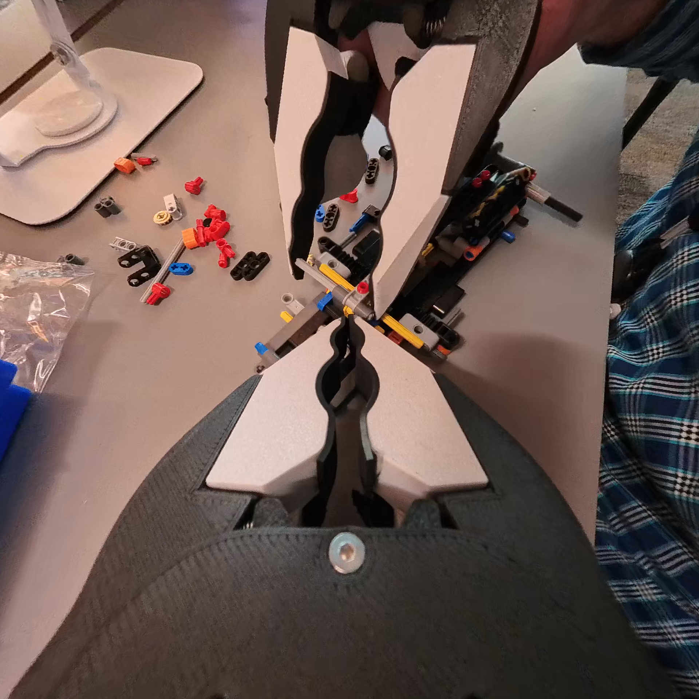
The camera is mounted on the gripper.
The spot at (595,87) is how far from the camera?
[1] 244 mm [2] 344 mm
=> 1
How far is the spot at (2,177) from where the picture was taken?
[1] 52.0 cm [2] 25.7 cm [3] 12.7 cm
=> 2
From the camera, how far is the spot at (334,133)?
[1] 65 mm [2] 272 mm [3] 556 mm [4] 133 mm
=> 4
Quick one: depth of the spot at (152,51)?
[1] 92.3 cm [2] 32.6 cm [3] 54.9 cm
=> 2
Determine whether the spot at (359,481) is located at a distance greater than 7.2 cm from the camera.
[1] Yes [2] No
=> 1
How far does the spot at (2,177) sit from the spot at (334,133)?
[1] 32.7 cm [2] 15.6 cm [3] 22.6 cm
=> 1
